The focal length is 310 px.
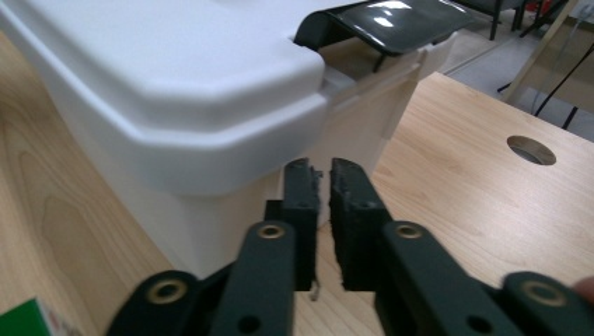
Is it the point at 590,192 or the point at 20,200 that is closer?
the point at 20,200

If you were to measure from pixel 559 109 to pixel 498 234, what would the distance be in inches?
77.54

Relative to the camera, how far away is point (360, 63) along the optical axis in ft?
0.322

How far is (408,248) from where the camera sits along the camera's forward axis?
6.4cm

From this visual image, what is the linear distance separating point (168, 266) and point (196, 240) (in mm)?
99

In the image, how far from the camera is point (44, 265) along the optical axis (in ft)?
0.579

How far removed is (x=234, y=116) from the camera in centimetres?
7.6

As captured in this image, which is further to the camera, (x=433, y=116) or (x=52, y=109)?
(x=433, y=116)

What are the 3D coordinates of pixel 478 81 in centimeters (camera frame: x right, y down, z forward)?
(117.2, -55.3, 194.8)

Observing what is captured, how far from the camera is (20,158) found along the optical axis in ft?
0.755

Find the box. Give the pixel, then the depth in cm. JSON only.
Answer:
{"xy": [174, 90], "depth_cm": 7.0}

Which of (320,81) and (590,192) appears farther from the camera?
(590,192)

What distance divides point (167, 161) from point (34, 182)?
0.692 feet

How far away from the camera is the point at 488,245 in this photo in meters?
0.228

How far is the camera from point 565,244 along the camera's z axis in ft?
0.783

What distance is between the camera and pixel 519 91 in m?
1.282

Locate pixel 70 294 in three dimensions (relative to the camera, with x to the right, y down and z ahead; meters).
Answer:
(-0.125, 0.070, 0.167)

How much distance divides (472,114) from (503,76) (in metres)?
2.148
